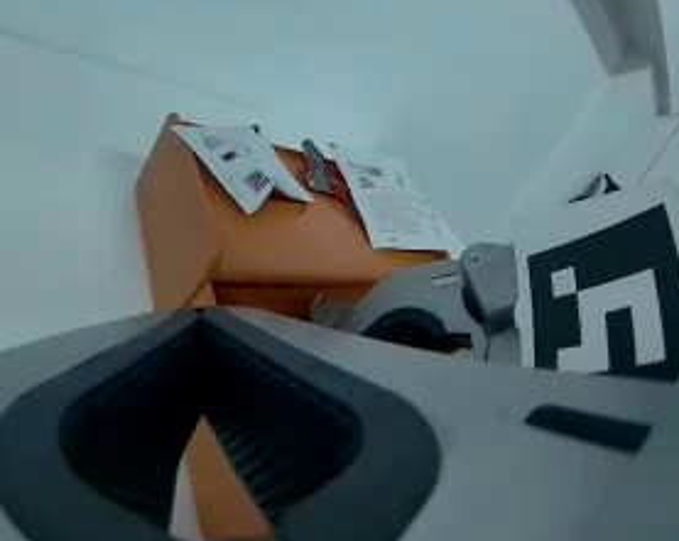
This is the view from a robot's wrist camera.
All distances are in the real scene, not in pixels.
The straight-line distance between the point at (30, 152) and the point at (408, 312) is 11.5 inches.
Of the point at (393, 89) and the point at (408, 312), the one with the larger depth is the point at (393, 89).
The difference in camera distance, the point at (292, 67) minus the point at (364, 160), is 7.1 inches.
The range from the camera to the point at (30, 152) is 8.4 inches.
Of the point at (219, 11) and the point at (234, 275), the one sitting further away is the point at (219, 11).
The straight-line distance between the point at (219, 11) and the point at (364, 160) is 12.0 inches.
